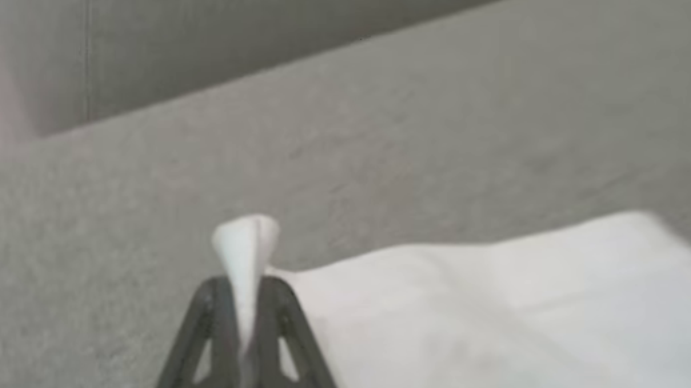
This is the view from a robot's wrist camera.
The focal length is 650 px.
The range from the camera to the white sleeve near (590, 375) is 12.5 centimetres.
The white sleeve near (590, 375) lies at a distance from the point at (376, 87) of about 9.3 centimetres.
Of the point at (376, 87) and the point at (56, 188), the one in front from the camera's view is the point at (56, 188).
Along the camera's viewing axis, the point at (111, 139) is 16.2 centimetres out.
Depth-wise, of the point at (383, 200) and the point at (111, 298), the nearer is the point at (111, 298).
Along the camera's viewing axis, the point at (330, 130) is 17.0 centimetres out.
In camera coordinates, the point at (223, 148) has a depth of 16.3 centimetres.
